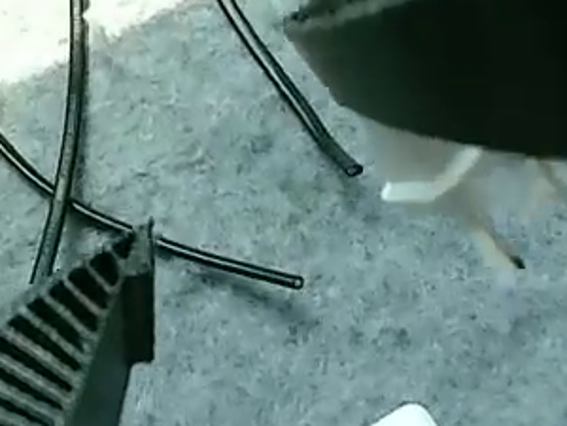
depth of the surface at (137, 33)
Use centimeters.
Its depth is about 28.7 centimeters.
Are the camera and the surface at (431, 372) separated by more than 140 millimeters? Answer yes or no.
Yes
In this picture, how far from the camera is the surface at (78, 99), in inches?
Its depth is about 10.6 inches.
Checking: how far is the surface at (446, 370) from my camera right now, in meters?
About 0.226 meters from the camera.
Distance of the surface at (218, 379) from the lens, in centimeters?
Looks like 22.9 centimeters.
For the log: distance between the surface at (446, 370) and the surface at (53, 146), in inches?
My estimate is 5.3 inches.
